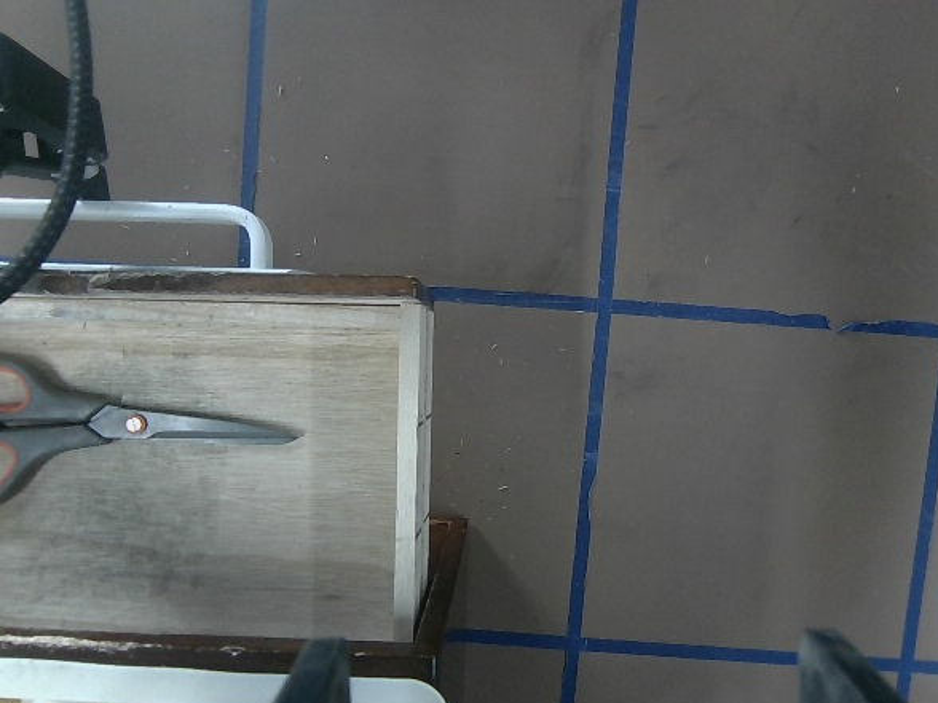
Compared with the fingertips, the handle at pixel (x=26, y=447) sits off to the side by 24 centimetres to the left.
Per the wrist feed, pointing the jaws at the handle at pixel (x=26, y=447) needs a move up.
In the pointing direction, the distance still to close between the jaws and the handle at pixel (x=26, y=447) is 18 centimetres.
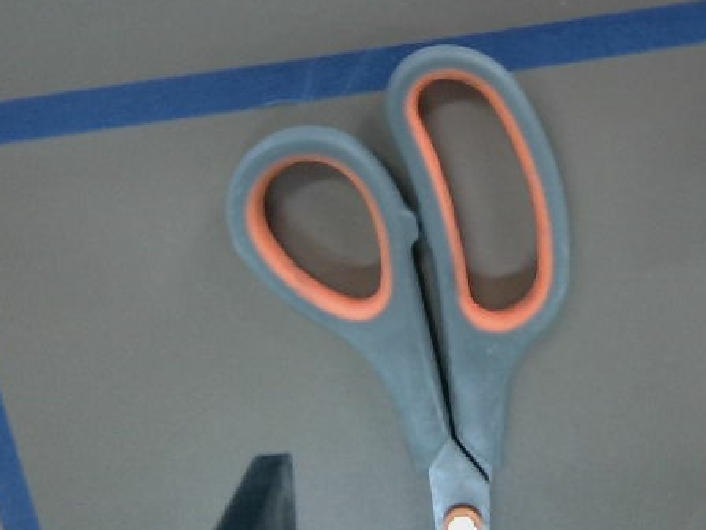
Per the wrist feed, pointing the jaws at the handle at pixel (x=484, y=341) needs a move up.
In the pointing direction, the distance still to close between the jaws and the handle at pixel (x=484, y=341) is 2 centimetres.
